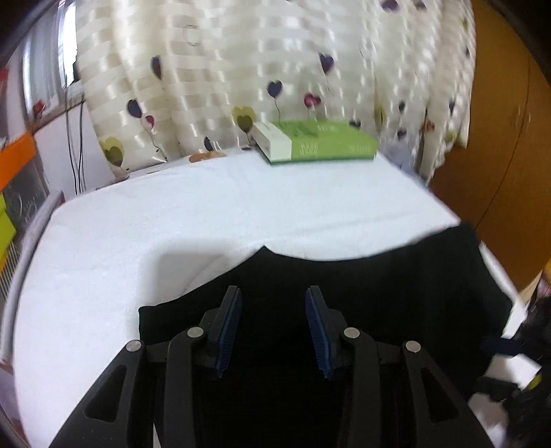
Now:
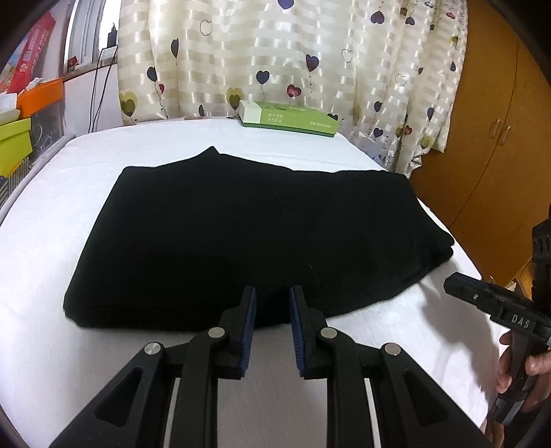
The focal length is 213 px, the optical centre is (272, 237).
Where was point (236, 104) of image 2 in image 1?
[247, 126]
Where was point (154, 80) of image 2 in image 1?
[139, 116]
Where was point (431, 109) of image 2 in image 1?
[452, 102]
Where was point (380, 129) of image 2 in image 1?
[403, 129]
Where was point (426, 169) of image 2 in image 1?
[450, 165]
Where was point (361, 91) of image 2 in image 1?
[382, 90]
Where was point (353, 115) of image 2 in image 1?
[376, 118]
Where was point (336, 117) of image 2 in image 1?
[359, 124]
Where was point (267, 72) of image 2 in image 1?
[279, 83]
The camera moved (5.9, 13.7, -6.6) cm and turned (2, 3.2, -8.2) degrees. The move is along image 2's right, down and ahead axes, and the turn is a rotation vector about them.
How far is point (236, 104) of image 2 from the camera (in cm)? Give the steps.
In image 1: (247, 126)
Lens distortion: too large to triangulate
Estimated depth ~ 55.2 cm
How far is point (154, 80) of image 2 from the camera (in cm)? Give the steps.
In image 1: (139, 116)
Lens distortion: too large to triangulate
Estimated depth ~ 36.4 cm
